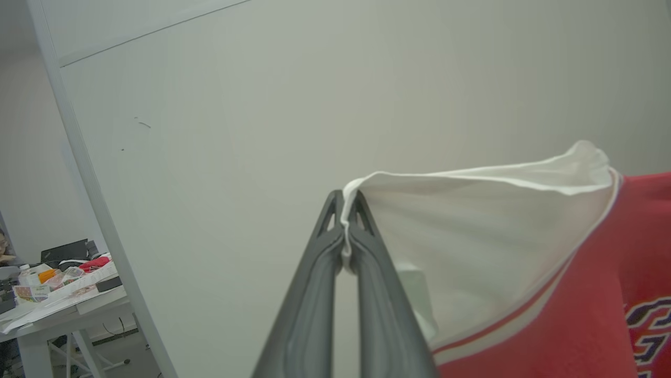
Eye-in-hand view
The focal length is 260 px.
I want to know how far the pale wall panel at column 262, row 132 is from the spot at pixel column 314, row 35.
That's roughly 17.1 cm.
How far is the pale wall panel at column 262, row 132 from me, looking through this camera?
41.2 cm or so.
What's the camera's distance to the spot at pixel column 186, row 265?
It's 43.8 cm away.
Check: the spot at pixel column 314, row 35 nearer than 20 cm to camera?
no
